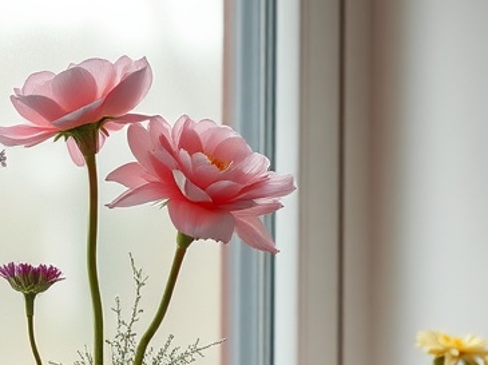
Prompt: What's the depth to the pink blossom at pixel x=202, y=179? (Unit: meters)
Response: 1.324

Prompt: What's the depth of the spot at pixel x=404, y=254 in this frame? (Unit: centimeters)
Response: 161.9

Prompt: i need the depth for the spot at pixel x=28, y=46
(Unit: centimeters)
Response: 152.4

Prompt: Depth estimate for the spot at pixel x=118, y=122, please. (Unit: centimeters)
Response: 134.4

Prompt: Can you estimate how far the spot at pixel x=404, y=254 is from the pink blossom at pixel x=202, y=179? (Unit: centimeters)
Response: 33.2

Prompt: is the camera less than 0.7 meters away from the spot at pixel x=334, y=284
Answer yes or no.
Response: No

